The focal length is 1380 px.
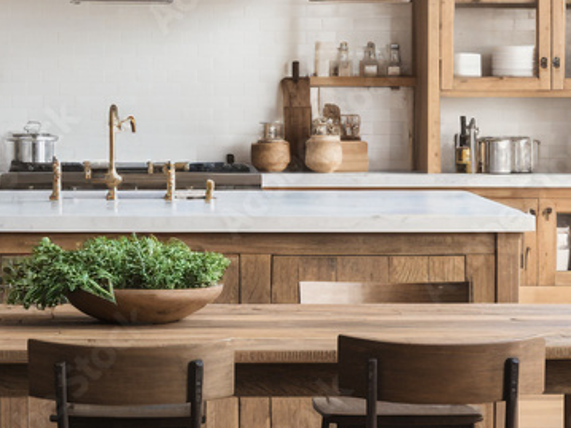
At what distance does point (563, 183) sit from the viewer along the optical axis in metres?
7.08

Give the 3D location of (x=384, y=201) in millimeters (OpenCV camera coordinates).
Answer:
(390, -51, 5600)

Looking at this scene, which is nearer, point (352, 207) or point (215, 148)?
point (352, 207)

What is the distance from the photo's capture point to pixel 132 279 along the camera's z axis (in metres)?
3.56

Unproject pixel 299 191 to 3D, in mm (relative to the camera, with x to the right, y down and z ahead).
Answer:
(67, -110, 6837)

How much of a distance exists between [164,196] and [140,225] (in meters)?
0.83

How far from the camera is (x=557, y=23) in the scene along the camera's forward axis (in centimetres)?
729

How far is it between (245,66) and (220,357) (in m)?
4.65

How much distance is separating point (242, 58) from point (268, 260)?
9.26 ft

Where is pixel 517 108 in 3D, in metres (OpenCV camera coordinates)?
(1.27, -0.58, 7.79)

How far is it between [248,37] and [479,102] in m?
1.32

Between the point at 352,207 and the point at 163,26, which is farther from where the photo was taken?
the point at 163,26

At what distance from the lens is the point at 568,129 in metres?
7.81

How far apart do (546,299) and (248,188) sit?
1.57 m

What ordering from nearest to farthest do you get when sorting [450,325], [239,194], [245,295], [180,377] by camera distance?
[180,377] < [450,325] < [245,295] < [239,194]

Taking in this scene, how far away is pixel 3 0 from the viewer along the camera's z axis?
24.7ft

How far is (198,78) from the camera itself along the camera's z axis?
7686 mm

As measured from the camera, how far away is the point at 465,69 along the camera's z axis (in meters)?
7.33

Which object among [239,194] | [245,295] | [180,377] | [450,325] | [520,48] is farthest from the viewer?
[520,48]

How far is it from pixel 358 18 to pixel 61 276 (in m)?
4.52

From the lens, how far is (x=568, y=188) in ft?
23.2

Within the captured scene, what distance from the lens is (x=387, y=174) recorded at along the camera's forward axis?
7223 mm

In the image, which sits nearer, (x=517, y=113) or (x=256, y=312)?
(x=256, y=312)
